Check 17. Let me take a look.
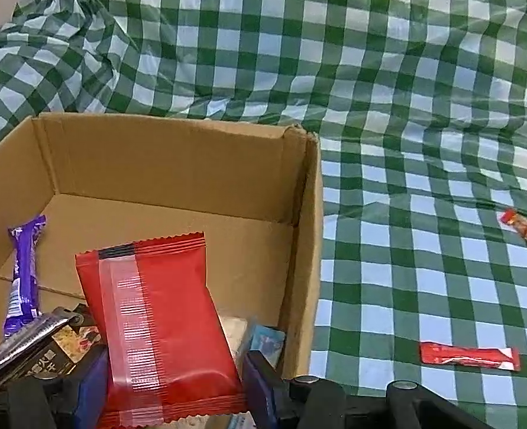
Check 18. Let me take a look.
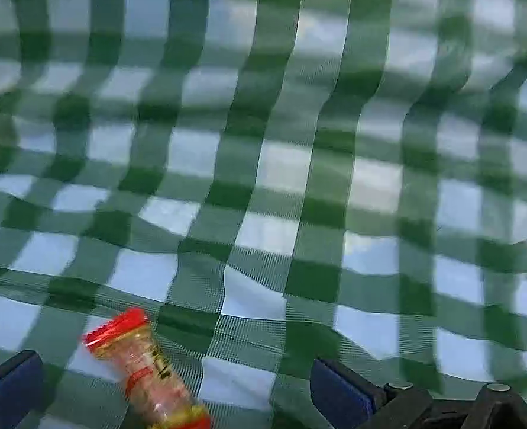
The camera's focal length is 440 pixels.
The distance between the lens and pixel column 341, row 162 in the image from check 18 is 27.5 cm.
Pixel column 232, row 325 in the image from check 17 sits 29.9 cm from the camera.
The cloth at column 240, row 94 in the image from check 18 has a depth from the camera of 27.6 cm.
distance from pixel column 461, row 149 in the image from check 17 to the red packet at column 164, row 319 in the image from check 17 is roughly 55.4 cm
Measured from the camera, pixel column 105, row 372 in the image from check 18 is 16.8 cm away.
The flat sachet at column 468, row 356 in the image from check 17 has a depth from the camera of 33.8 cm.
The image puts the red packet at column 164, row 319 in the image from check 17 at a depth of 14.0 cm.
